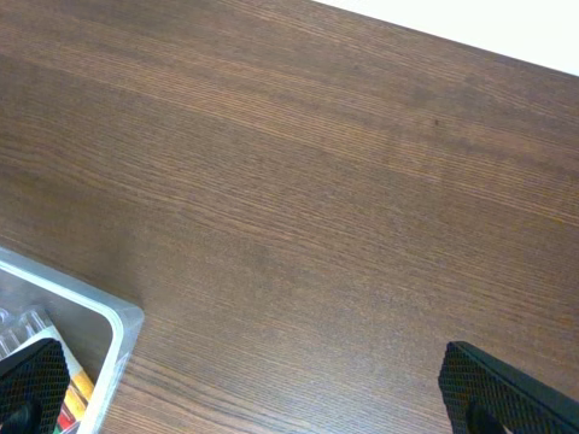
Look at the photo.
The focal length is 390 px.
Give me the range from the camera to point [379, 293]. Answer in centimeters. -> 37.6 cm
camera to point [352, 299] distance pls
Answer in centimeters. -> 37.3 cm
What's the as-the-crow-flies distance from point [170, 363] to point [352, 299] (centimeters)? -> 17.9 cm
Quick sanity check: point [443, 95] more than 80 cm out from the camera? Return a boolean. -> false
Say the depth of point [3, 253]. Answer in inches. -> 13.8 in
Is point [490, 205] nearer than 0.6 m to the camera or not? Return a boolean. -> true
